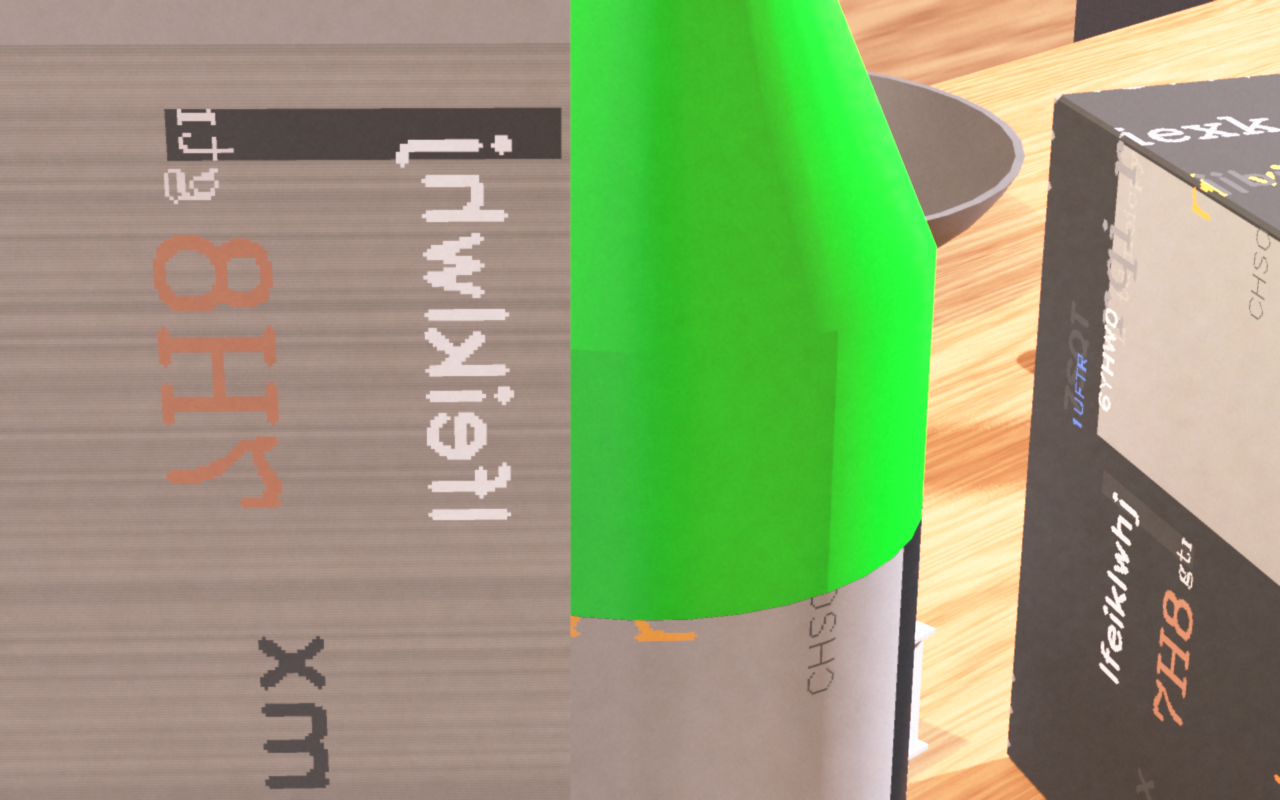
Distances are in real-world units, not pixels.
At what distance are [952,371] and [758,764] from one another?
0.461m

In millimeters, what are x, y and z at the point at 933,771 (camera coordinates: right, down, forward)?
(64, 81, 600)

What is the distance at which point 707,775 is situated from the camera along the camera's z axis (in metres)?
0.353

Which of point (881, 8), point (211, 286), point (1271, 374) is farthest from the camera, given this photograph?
point (881, 8)

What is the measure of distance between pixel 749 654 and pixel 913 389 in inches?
1.58

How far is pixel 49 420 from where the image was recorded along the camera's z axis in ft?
0.670

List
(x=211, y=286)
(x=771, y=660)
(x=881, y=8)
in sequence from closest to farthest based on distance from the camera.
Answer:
(x=211, y=286) < (x=771, y=660) < (x=881, y=8)

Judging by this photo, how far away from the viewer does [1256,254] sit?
0.480m

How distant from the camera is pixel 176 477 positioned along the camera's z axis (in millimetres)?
207

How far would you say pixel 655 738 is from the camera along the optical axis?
350mm

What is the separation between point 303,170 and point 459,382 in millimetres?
20

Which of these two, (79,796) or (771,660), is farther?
(771,660)

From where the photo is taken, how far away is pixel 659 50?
32.9 cm

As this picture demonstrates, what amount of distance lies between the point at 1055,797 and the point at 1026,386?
0.231m

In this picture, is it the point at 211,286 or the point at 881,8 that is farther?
the point at 881,8

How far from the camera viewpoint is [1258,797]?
50.3cm

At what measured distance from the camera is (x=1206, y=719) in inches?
20.38

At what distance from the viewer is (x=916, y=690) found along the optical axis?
601 millimetres

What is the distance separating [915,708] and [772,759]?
9.93 inches

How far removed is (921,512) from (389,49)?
0.619ft

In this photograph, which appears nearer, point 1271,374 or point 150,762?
point 150,762

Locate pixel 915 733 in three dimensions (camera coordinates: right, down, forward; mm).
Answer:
(60, 73, 606)

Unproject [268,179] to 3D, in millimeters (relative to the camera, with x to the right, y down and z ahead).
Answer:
(-27, -16, 198)
